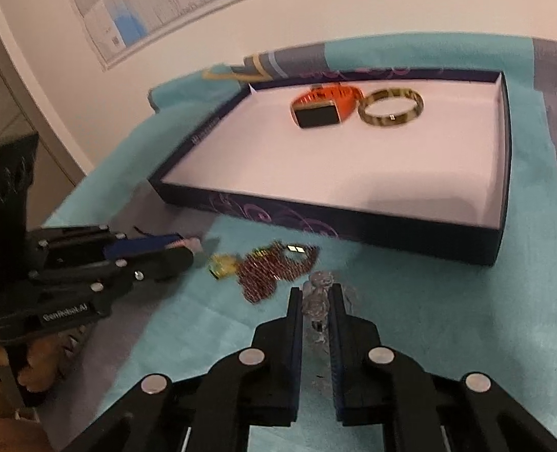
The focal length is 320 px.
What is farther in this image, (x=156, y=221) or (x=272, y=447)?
(x=156, y=221)

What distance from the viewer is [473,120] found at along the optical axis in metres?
0.21

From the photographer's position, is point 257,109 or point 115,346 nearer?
point 115,346

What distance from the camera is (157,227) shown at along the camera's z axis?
0.29m

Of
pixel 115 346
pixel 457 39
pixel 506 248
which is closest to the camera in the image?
pixel 506 248

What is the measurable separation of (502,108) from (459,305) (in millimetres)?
168

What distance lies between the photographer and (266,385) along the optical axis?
69mm

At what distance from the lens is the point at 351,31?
0.33 metres

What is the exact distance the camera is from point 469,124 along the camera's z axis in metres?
0.21

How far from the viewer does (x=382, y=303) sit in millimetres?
154

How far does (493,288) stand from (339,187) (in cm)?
12.8

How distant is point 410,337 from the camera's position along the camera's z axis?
13.5 cm

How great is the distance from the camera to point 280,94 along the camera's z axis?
0.36 meters

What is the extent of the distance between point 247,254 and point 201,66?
444 millimetres

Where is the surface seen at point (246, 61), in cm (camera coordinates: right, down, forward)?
(-5.4, -25.1, 43.4)

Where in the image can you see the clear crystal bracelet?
[319, 301]

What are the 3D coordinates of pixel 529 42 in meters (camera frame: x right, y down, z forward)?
(0.255, -0.193, 0.206)

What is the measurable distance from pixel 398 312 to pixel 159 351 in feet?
0.50
